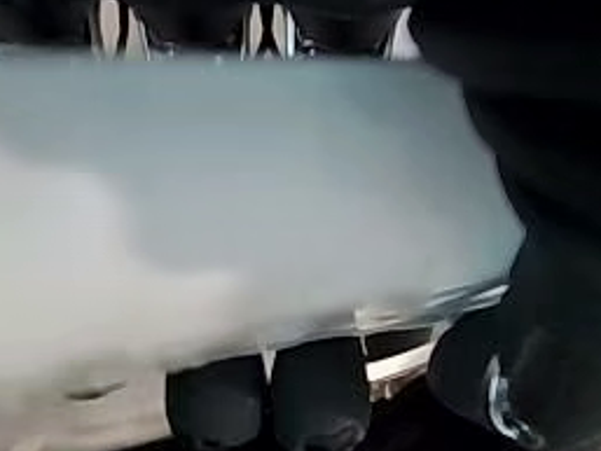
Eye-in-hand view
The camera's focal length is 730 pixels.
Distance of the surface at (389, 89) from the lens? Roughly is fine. 9 cm.
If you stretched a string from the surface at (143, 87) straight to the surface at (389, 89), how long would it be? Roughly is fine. 3 cm.
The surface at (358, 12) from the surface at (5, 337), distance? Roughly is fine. 5 cm.
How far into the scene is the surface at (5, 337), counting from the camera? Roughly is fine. 7 cm.
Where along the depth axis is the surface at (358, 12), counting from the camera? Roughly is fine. 9 cm.
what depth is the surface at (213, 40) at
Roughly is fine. 10 cm.
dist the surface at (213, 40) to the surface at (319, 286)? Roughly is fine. 4 cm.
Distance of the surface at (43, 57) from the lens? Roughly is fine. 8 cm.
